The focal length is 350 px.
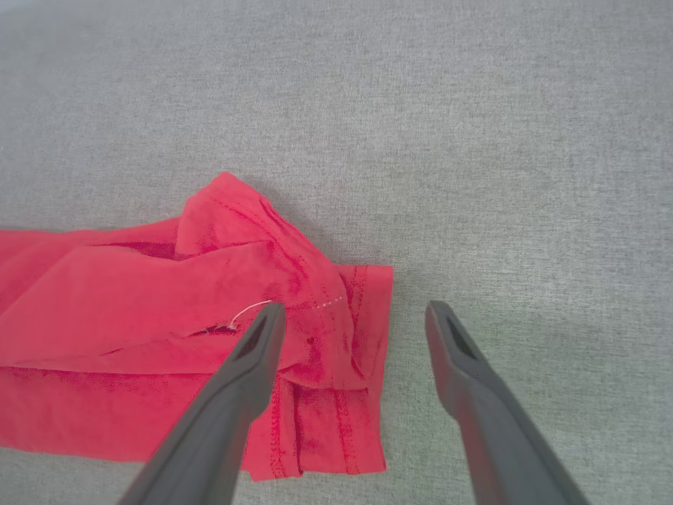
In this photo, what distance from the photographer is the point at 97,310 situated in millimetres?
163

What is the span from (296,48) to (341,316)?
0.185m

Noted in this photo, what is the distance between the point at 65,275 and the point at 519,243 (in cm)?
22.5

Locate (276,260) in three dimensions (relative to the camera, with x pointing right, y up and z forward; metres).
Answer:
(-0.027, -0.004, 0.157)

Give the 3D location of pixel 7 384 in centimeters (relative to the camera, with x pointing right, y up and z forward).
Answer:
(-19.0, -7.6, 19.7)

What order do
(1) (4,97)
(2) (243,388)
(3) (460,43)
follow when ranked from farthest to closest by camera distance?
(1) (4,97), (3) (460,43), (2) (243,388)

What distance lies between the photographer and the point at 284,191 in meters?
0.201

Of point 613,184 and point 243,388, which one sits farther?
point 613,184

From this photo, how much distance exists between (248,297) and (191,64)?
19.4cm

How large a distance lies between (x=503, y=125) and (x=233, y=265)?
0.158 m

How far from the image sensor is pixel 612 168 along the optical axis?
16.8cm

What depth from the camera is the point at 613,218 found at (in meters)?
0.162

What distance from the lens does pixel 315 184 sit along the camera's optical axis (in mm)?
197

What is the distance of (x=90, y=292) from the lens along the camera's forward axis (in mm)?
166

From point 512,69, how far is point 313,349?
189 millimetres

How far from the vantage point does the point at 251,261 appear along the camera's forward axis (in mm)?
153

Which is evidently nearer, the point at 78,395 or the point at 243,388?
the point at 243,388

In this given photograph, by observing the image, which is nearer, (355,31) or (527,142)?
(527,142)

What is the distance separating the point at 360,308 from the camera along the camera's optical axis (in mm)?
160

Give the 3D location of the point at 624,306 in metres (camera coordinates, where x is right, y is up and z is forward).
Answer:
(0.133, -0.025, 0.152)

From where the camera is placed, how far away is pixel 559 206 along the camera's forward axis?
0.551ft

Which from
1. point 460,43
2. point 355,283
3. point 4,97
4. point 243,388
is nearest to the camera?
point 243,388

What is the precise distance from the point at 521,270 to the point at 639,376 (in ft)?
0.220
